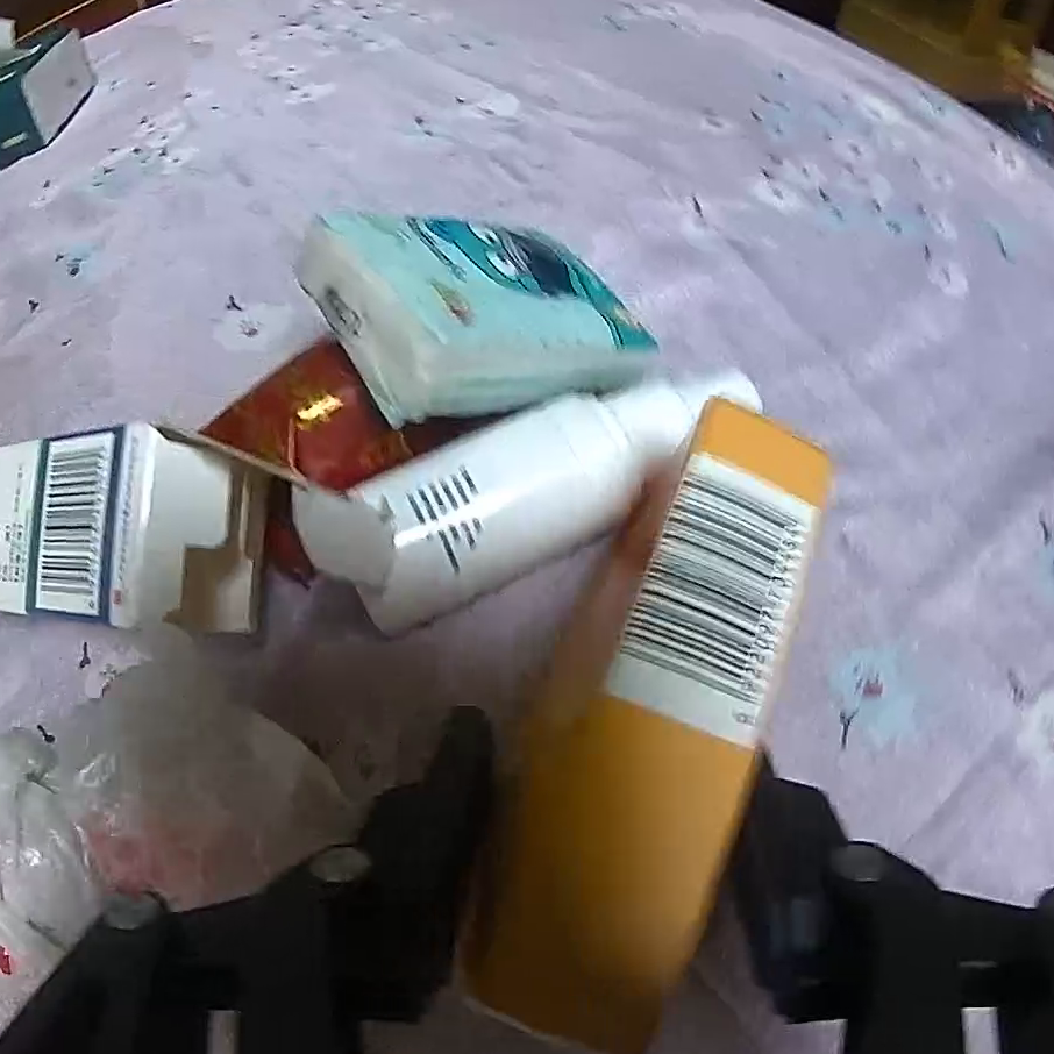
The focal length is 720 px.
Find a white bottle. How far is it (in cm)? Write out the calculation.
Location: (514, 501)
Opposite edges: (521, 413), (581, 544)
Size in pixels = sqrt((581 - 521)^2 + (544 - 413)^2) = 144 px
Real size: about 2.9 cm
Depth = focal length * real size / size in pixels = 720 * 2.9 / 144 = 14.5 cm
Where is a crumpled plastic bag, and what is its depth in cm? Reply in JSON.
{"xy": [119, 816], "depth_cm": 8.6}
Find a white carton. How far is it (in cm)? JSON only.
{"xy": [72, 525], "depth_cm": 10.2}
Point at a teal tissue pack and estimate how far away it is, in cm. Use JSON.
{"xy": [479, 315], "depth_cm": 13.3}
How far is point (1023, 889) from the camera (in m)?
0.122
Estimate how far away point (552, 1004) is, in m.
0.080
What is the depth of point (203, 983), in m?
0.062
